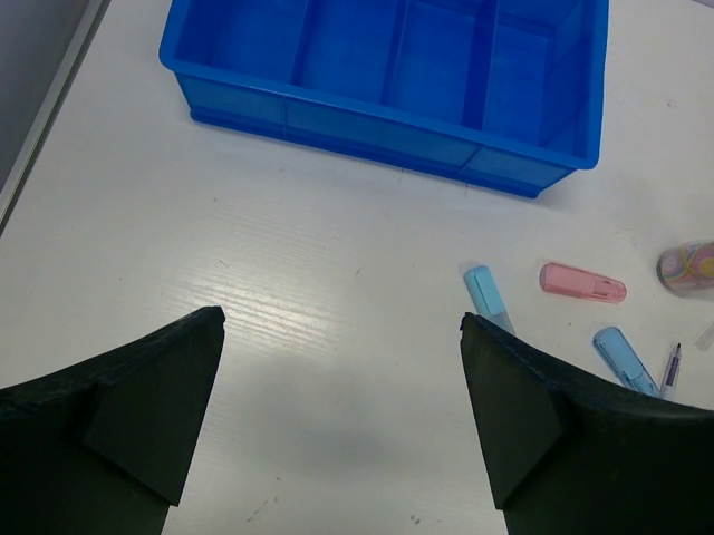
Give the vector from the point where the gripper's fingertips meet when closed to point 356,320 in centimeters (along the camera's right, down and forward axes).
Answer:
(0.6, 2.6, 23.3)

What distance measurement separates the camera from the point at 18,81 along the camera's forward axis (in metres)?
0.386

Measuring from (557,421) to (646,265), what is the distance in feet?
1.442

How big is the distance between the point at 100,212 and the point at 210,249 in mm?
96

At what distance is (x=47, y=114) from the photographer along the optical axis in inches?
14.96

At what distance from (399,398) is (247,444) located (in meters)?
0.131

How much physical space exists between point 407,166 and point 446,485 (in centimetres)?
28.4

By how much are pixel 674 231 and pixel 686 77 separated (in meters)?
0.185

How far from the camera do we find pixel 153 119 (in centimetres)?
38.8

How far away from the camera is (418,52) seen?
0.436 meters

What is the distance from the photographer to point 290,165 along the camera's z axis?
39.9 centimetres

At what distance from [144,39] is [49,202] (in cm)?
17.2

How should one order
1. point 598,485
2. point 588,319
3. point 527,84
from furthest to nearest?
point 527,84
point 588,319
point 598,485

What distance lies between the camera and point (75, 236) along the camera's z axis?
0.361 meters

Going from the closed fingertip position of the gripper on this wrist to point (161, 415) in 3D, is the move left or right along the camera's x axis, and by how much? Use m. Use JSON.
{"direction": "left", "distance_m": 0.041}

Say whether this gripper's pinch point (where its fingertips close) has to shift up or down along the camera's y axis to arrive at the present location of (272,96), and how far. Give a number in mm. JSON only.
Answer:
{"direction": "up", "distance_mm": 147}

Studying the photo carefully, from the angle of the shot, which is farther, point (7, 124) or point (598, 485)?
point (7, 124)

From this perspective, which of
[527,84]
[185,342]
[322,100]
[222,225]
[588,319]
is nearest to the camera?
[185,342]

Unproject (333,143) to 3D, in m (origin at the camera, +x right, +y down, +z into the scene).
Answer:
(-0.022, -0.115, 0.393)

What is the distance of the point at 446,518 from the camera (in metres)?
0.364

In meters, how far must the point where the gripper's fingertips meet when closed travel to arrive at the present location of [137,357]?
0.067

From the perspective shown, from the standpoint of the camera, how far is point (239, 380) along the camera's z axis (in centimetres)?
35.9

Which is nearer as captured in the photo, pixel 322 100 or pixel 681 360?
pixel 322 100

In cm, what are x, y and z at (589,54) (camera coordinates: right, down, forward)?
(20.1, -18.9, 37.5)

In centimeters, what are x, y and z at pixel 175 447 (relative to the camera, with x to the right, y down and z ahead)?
(-4.7, 4.6, 11.3)

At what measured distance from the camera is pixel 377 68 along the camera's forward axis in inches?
16.80

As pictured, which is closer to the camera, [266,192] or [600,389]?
[600,389]
